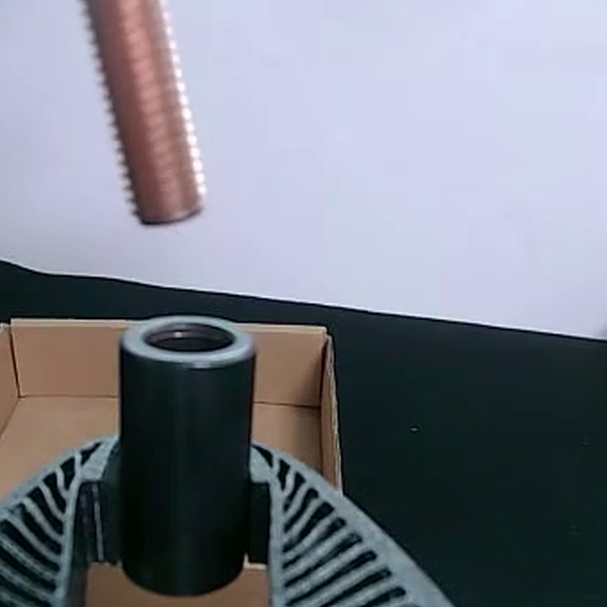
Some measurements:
How long is the dark sleeve at (184, 450), measured along its longest visible side? 4.1 cm.
Determine whether the dark sleeve at (184, 450) is narrower than 3 cm. Yes.
Which is nearer to us in this shot, the cardboard box at (63, 363) or the dark sleeve at (184, 450)? The dark sleeve.
how far between the cardboard box at (63, 363) and the dark sleeve at (184, 450) 28.2 cm.
